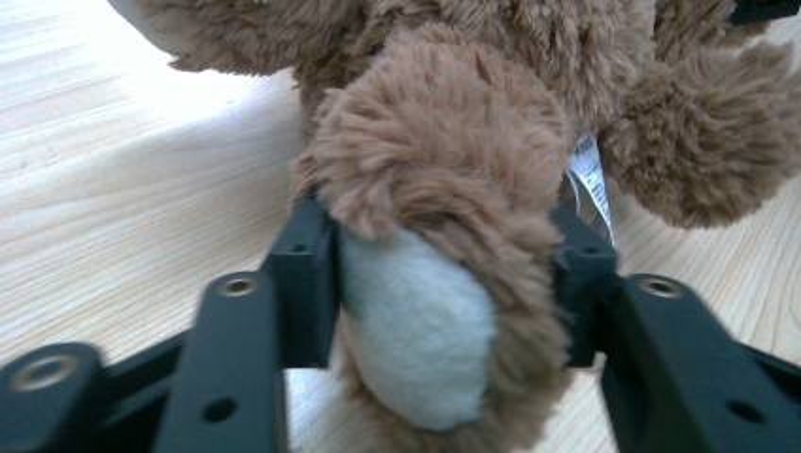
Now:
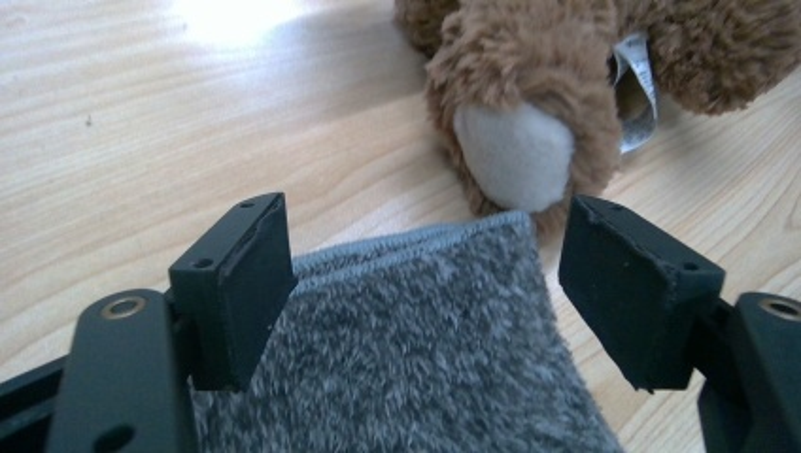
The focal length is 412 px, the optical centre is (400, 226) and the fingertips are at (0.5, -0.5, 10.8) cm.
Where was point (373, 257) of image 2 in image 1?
out of view
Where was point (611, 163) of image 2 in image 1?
[556, 362]
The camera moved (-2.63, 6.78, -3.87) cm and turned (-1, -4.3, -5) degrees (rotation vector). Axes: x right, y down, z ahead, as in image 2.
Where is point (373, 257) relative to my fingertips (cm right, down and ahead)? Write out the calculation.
Match in image 1: out of view, so can't triangulate
Depth ≈ 14.6 cm
Right of the camera = (x - centre x) · depth / focal length = (373 - 400) · 14.6 / 412 = -1.0 cm
Down from the camera = (y - centre y) · depth / focal length = (257 - 226) · 14.6 / 412 = 1.1 cm
From the fingertips = (right, down, depth) - fingertips = (-1.0, 1.1, 14.6) - (0.5, -0.5, 10.8) = (-1.5, 1.6, 3.8) cm
Between the fingers? no
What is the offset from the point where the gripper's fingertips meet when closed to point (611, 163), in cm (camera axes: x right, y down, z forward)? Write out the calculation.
Match in image 1: (556, 362)
Lens distortion: small
With the camera's turn undone = (556, 362) rotated by (1, 4.3, 5) degrees = (579, 373)
Shift in y = 373 - 163 = 210 px
Pixels from centre = 373 - 226 = 147 px
Depth = (focal length · move down - pixels from centre · move ahead) / shift = (412 · 6.78 - 147 · (-3.87)) / 210 = (2793.36 - (-568.89)) / 210 = 3362.25 / 210 = 16.0 cm
Right of the camera = (x - centre x) · depth / focal length = (611 - 400) · 16.0 / 412 = 8.2 cm
Down from the camera = (y - centre y) · depth / focal length = (163 - 226) · 16.0 / 412 = -2.4 cm
From the fingertips = (right, down, depth) - fingertips = (8.2, -2.4, 16.0) - (0.5, -0.5, 10.8) = (7.7, -1.9, 5.2) cm
Between the fingers? no
